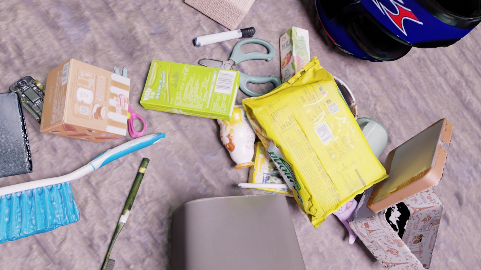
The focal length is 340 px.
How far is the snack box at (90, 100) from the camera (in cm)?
51.2
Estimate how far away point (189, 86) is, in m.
0.575
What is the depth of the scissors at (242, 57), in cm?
67.4
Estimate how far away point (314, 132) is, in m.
0.537
